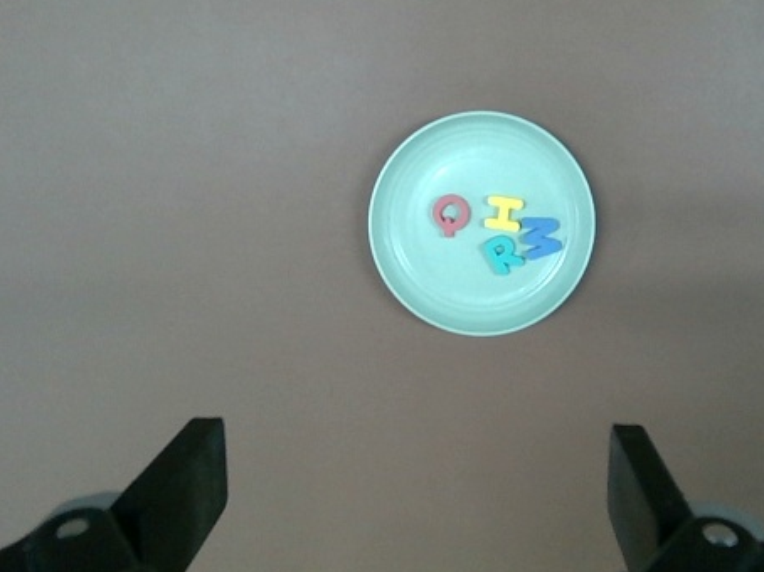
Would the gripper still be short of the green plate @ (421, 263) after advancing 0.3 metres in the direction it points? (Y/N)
Y
